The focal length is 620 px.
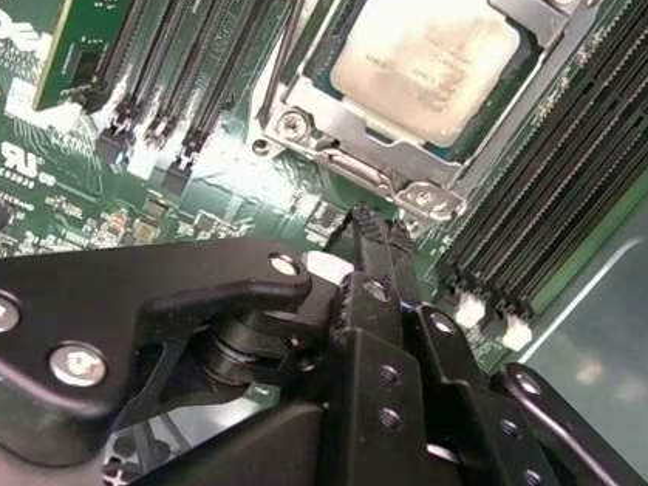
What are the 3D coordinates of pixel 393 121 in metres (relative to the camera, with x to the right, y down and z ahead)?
(0.021, -0.036, 0.184)

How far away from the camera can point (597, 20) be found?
177 millimetres

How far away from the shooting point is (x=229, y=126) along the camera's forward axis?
190 mm

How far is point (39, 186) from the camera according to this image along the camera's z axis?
19.8 centimetres

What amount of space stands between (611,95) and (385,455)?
154 millimetres

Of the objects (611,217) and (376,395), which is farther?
(611,217)

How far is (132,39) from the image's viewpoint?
174 mm

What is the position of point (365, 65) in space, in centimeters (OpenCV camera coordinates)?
(1.2, -4.9, 17.5)

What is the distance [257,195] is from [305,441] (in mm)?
130

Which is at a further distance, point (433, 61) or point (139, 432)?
point (139, 432)

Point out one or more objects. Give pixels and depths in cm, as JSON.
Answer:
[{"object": "silvery cpu cover", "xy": [353, 149], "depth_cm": 18.8}, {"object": "pale silvery cpu", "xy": [430, 56], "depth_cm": 17.4}]

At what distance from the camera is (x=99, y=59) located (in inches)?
6.67

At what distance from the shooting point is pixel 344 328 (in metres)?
0.105

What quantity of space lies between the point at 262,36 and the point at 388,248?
71mm

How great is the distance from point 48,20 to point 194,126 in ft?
0.158

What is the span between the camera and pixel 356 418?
0.078 meters

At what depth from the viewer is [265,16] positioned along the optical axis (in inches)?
6.85

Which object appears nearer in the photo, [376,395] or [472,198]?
[376,395]
